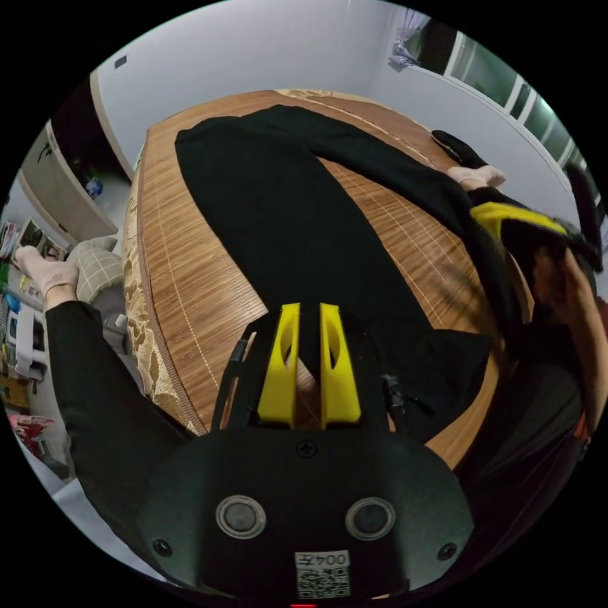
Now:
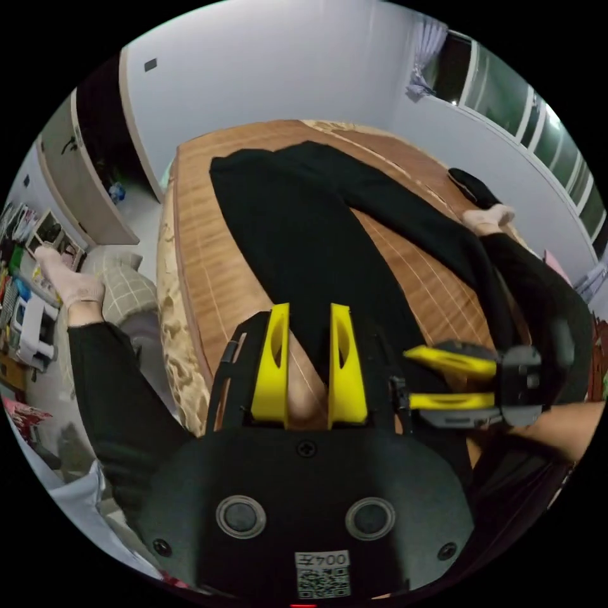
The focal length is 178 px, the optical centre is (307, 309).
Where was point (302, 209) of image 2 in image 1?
[263, 160]
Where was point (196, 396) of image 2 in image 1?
[148, 353]
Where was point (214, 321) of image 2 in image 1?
[165, 272]
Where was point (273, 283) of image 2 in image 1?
[226, 228]
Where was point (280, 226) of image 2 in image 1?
[238, 176]
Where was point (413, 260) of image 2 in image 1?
[387, 202]
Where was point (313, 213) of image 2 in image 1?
[274, 162]
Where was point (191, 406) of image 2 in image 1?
[145, 366]
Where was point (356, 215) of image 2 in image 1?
[324, 163]
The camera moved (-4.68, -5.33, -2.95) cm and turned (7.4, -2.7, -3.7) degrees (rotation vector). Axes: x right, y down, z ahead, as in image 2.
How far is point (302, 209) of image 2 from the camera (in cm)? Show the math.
Same point in image 1: (263, 160)
Lens distortion: too large to triangulate
Depth by eye ≈ 35.4 cm
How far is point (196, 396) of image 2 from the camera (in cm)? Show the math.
Same point in image 1: (148, 353)
Lens distortion: too large to triangulate
Depth by eye ≈ 20.3 cm
